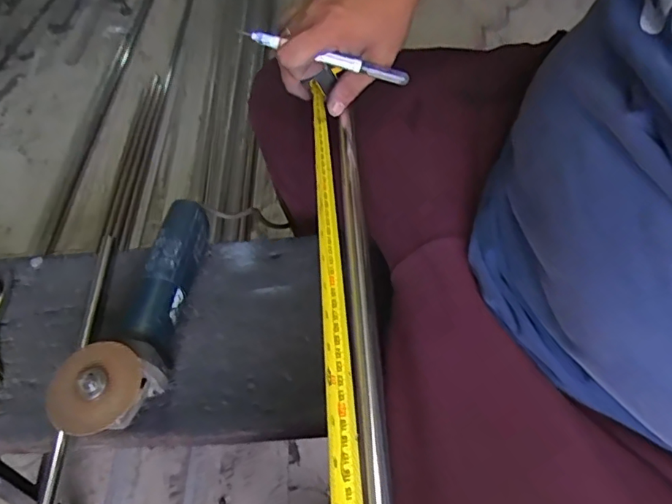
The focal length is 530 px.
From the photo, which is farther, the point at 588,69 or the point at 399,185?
the point at 399,185

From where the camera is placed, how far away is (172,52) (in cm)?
147.8

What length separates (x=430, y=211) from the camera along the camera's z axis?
0.454m

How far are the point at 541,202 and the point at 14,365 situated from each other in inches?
23.40

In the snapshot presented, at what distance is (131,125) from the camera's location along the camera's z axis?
1337 mm

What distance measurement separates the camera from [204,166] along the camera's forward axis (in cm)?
126.8

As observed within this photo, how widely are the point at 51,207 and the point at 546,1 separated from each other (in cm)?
143.3

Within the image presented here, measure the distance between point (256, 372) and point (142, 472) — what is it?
0.475m

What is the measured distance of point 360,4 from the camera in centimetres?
44.6

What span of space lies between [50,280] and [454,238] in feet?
1.739

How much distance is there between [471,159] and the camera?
46.7 centimetres

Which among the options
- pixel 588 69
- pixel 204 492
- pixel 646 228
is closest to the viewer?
pixel 646 228

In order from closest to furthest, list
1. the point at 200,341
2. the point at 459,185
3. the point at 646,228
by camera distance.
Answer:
the point at 646,228 → the point at 459,185 → the point at 200,341

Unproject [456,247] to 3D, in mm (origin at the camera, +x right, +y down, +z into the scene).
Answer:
(97, -4, 428)

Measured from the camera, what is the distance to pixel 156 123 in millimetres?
1352

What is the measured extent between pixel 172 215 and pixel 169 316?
0.127 metres

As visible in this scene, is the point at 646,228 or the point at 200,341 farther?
the point at 200,341

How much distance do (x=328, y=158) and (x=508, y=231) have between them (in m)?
0.183

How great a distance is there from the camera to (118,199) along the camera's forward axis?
1235 mm

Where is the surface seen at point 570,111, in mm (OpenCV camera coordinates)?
(136, -81, 308)

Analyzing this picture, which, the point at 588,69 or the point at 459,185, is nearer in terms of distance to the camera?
the point at 588,69

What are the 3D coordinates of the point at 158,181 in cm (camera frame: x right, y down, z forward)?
(-44.0, -17.4, 128.5)

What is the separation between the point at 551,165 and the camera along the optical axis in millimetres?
312
